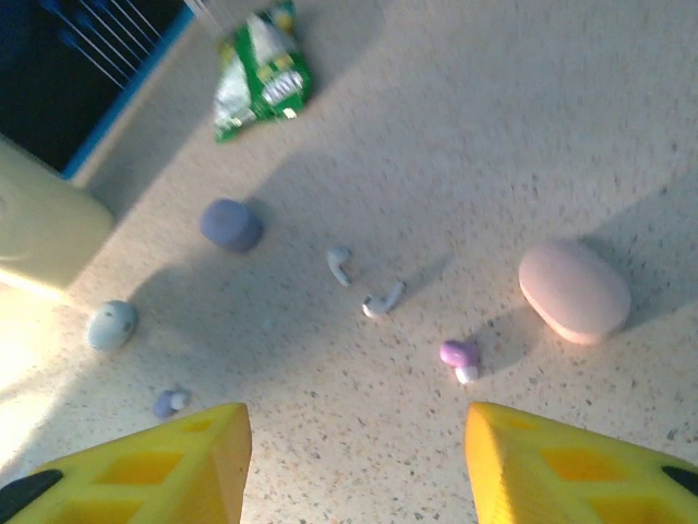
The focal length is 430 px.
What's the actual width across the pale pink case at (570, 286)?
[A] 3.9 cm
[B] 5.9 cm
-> B
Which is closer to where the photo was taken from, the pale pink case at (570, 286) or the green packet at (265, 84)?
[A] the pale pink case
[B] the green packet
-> A
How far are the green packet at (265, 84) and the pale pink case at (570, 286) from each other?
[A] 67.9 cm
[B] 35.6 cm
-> B
